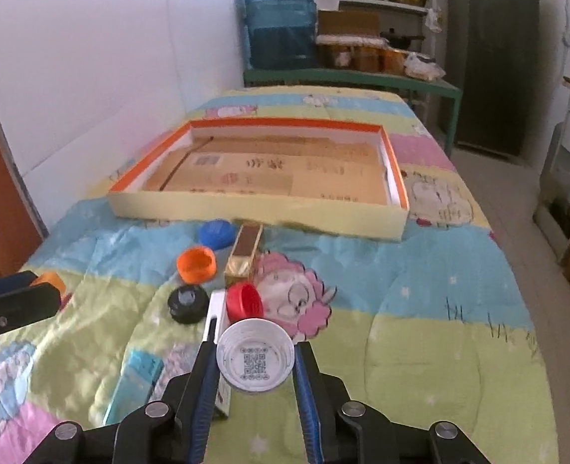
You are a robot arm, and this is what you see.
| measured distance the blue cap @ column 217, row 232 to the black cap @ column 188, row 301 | 3 inches |
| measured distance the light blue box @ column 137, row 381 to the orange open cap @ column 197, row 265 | 4 inches |
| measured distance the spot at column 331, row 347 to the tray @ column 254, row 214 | 5 inches |
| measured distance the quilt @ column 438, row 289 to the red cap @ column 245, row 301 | 6 inches |
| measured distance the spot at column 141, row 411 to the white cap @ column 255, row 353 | 2 inches |
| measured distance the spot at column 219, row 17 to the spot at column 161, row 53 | 15 inches |
